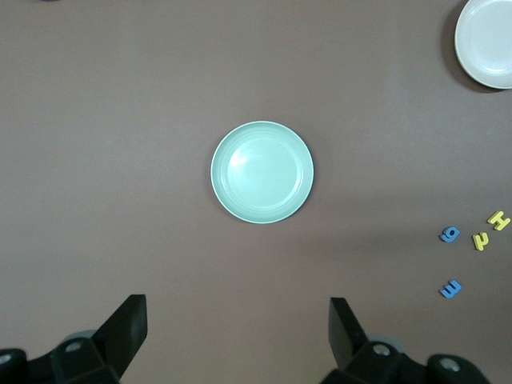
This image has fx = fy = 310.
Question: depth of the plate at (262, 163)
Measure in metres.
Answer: That's 0.622 metres.

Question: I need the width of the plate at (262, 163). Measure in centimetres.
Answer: 19.9 centimetres wide.

